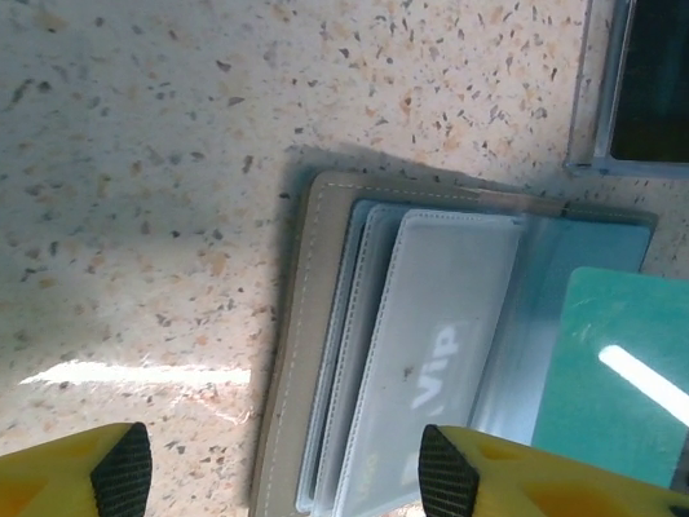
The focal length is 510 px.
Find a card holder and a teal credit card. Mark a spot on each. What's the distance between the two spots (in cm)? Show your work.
Card holder: pixel (451, 265), depth ~ 14.0 cm
Teal credit card: pixel (615, 411), depth ~ 13.6 cm
Offset across the image ~ 6.0 cm
Depth offset = 14.0 - 13.6 = 0.4 cm
Straight-line distance = sqrt(offset across the image**2 + depth offset**2) = sqrt(6.0**2 + 0.4**2) = 6.0 cm
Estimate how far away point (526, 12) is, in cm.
14.1
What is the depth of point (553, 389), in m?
0.145
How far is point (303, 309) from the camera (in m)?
0.127
